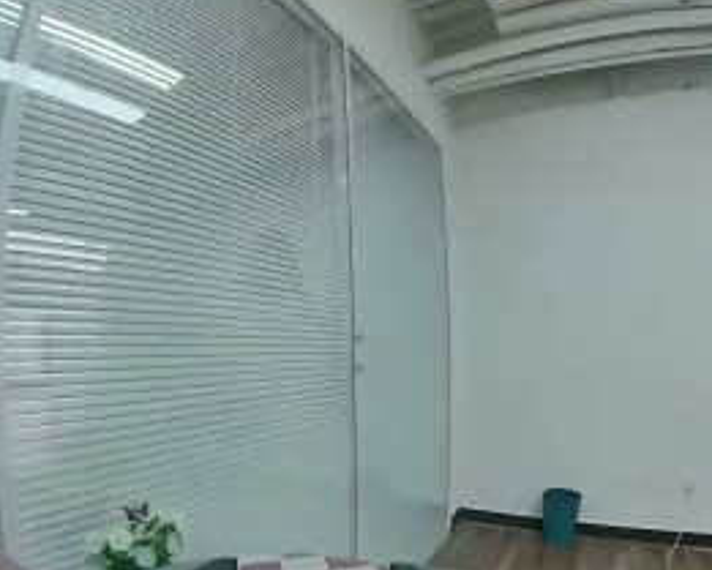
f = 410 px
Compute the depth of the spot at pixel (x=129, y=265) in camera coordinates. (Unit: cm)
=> Its depth is about 71.9 centimeters.
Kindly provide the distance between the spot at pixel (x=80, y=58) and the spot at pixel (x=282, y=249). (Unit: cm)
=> They're about 64.9 centimeters apart.
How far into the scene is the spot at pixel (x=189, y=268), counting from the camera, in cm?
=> 84.0 centimeters or so.
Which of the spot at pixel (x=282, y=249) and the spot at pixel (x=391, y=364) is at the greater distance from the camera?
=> The farther one is the spot at pixel (x=391, y=364).
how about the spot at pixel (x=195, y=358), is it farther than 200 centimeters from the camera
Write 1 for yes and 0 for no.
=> 0
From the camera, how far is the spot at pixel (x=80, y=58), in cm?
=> Approximately 66.6 centimeters.
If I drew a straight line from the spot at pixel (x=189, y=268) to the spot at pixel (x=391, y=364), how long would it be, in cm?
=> Looks like 95.1 centimeters.
